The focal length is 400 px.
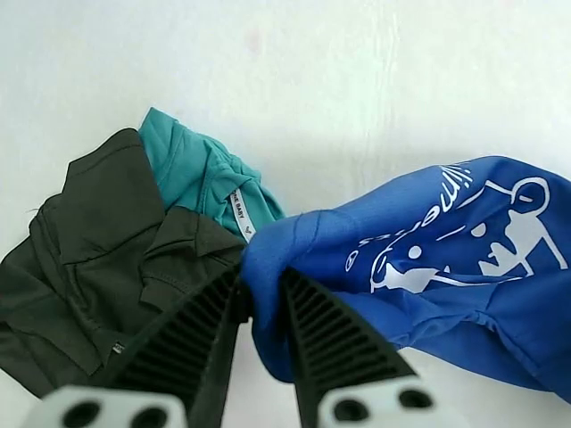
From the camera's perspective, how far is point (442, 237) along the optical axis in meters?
0.235

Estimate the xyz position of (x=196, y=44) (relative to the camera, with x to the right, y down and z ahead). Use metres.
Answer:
(-0.065, -0.133, 0.328)

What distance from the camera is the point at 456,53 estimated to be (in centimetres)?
28.7

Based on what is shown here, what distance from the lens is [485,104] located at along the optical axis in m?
0.280

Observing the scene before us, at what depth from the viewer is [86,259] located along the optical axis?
28.1 centimetres

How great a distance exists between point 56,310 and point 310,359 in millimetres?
239

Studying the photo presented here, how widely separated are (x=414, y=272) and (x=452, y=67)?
0.497 feet

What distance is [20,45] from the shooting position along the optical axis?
36.0 centimetres

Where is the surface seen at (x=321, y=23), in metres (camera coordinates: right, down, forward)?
(0.034, -0.141, 0.309)

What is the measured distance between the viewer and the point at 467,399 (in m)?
0.262

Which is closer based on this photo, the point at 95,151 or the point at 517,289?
the point at 517,289

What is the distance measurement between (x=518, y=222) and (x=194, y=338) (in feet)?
0.691

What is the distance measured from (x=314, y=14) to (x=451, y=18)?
9.9cm

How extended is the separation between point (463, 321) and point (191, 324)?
0.573 feet

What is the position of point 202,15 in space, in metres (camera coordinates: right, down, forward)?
(-0.060, -0.156, 0.330)

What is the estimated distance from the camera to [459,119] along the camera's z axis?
28.2cm

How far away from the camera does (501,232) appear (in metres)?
0.234

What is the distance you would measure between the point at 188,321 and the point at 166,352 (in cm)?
1.1

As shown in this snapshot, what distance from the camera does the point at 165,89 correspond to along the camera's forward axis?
32.9 centimetres

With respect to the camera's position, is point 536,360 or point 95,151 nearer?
point 536,360
